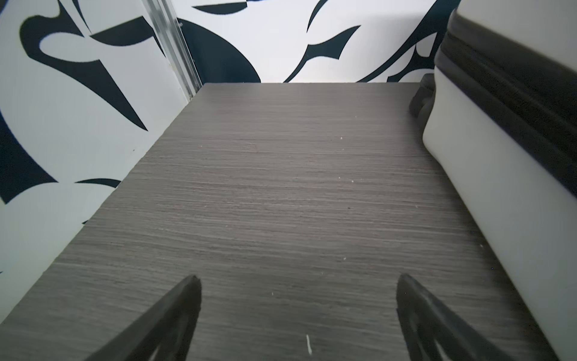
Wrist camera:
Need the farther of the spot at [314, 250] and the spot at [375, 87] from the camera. spot at [375, 87]
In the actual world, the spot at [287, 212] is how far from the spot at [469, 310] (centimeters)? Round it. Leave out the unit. 16
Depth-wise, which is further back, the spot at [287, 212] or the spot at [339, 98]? spot at [339, 98]
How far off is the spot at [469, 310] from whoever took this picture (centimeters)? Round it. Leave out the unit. 14
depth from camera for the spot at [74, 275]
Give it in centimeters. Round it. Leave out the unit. 18
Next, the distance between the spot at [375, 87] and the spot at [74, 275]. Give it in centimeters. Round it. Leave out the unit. 47
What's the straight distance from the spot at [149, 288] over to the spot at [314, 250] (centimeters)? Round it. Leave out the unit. 14
